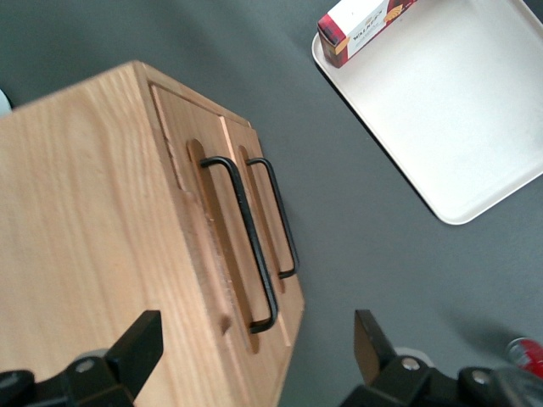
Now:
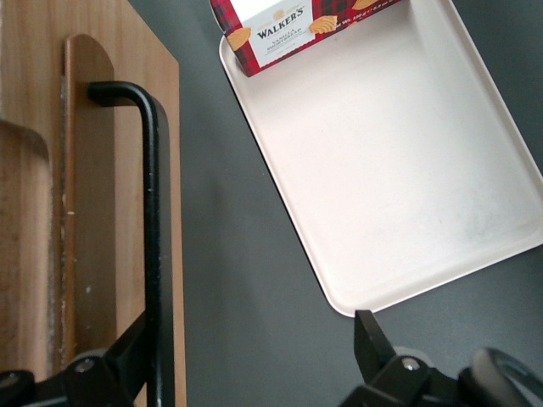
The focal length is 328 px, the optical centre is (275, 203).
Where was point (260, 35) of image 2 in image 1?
[355, 38]
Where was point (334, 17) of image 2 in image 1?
[401, 5]
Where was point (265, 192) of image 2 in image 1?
[372, 151]
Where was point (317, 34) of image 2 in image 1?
[388, 21]
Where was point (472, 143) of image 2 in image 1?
[528, 73]
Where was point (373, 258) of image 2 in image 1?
[466, 179]
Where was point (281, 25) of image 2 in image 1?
[368, 26]
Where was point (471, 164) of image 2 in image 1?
[531, 89]
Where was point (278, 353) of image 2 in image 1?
[408, 263]
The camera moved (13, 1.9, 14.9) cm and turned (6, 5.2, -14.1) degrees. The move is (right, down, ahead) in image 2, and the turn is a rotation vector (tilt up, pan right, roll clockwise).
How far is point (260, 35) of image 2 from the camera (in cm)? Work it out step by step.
Match in image 1: (355, 38)
Lens distortion: small
Corrected for the turn = (355, 38) rotated by (-6, -5.2, 14.1) degrees = (353, 101)
Shift in x = 353 − 260 = 93 px
Pixels from centre = 353 − 275 = 78 px
Depth = (focal length × move right − pixels from centre × move ahead) / shift = (328 × 13 − 78 × 14.9) / 93 = (4264 − 1162.2) / 93 = 3101.8 / 93 = 33.4 cm
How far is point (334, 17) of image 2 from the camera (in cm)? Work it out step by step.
Match in image 1: (401, 5)
Lens distortion: small
Corrected for the turn = (401, 5) rotated by (-6, -5.2, 14.1) degrees = (399, 84)
Shift in y = 84 − 17 = 67 px
Pixels from centre = 84 − 203 = -119 px
Depth = (focal length × move down − pixels from centre × move ahead) / shift = (328 × 1.9 − (-119) × 14.9) / 67 = (623.2 − (-1773.1)) / 67 = 2396.3 / 67 = 35.8 cm
